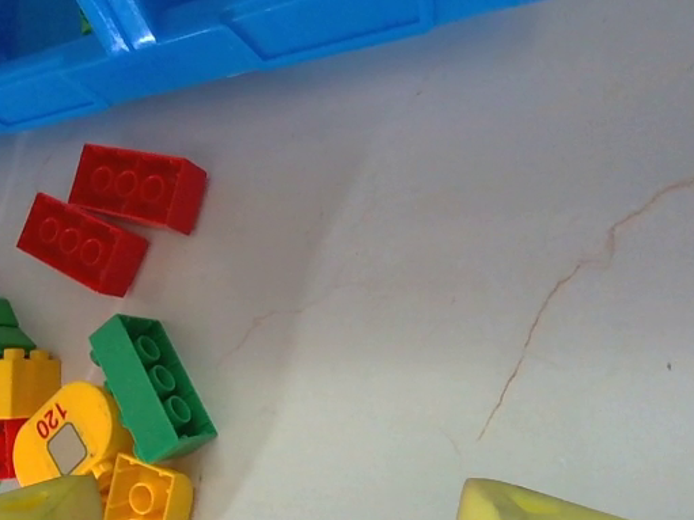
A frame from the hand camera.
<question>With pixel x growing to the right, is the x of the green brick at pixel (165, 417) minus the x of the yellow brick at pixel (14, 383) negative or positive?</question>
<answer>Positive</answer>
<question>A hand sweeping in sideways from the left side of the frame would come level with which one first, the yellow brick at pixel (14, 383) or the red lego at pixel (137, 186)?</question>
<answer>The yellow brick</answer>
<question>From the camera's perspective, should a hand pushing the red lego at pixel (137, 186) sideways away from the gripper start on its right or left side?</question>
<answer>Right</answer>
<question>Which half of a non-mirrored copy of this photo contains the green brick at pixel (165, 417), left or right?</question>
<answer>Left</answer>
<question>If a horizontal line swept down the image from its top edge, which would it touch first, the red lego at pixel (137, 186) or the green brick at pixel (165, 417)?</question>
<answer>The red lego</answer>
